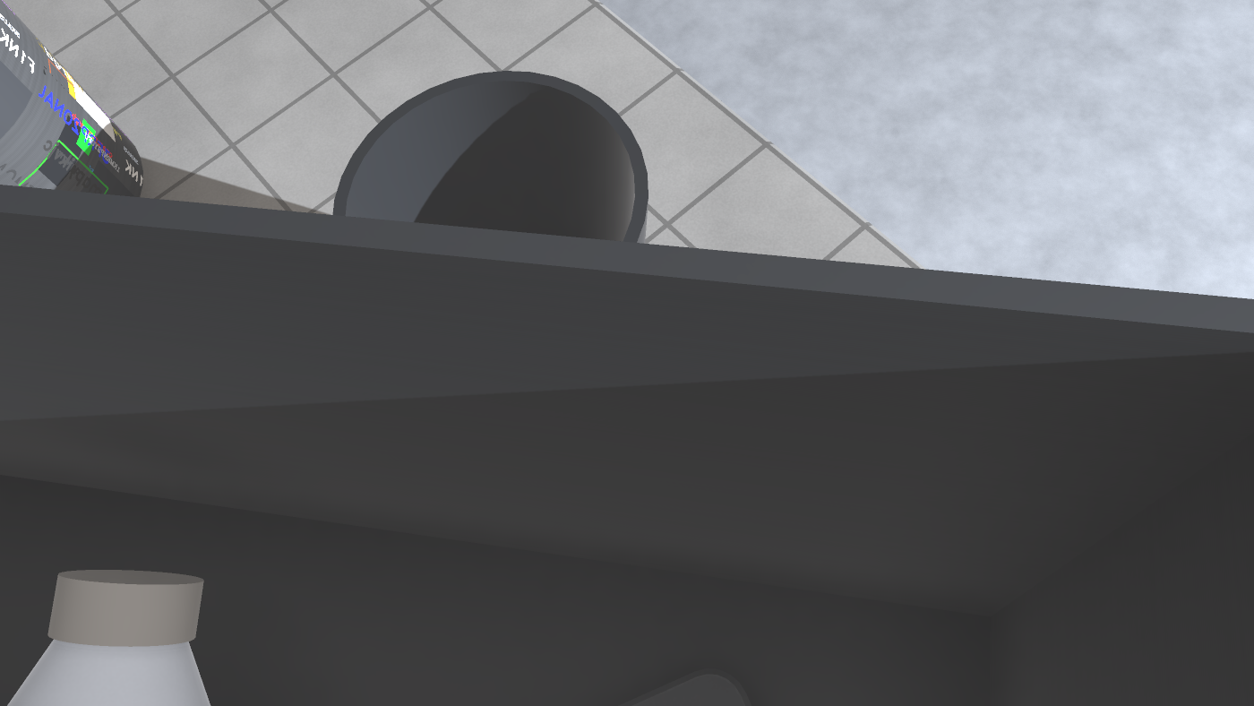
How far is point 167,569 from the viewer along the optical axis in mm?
279

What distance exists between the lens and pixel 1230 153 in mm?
1325

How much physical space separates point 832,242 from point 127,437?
0.204 meters

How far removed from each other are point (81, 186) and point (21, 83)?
0.038m

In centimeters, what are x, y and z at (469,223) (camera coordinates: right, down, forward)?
(-4.3, -3.5, 26.7)

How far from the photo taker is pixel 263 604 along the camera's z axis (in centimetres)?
27.2

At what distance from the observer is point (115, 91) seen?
14.21 inches

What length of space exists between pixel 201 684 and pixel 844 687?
15.5cm

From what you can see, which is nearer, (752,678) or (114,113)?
(752,678)

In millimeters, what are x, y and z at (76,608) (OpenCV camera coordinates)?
(-117, 54, 208)

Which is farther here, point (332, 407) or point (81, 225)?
point (332, 407)

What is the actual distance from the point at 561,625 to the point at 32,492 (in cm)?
16.7

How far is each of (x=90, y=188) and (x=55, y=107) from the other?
1.10 inches

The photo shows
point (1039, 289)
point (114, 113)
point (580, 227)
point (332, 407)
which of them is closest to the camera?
point (1039, 289)

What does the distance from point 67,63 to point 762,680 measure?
33.5 centimetres

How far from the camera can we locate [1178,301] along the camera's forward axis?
4.14 inches

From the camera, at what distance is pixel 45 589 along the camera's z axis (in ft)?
0.920

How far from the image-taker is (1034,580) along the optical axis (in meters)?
0.211

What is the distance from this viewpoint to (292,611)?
27.1 cm

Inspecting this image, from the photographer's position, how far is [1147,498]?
154mm

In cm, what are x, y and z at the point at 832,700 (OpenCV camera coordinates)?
(5.2, 8.8, 24.8)

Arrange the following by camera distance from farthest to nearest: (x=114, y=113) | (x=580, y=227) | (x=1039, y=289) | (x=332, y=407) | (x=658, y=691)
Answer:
(x=114, y=113), (x=580, y=227), (x=658, y=691), (x=332, y=407), (x=1039, y=289)
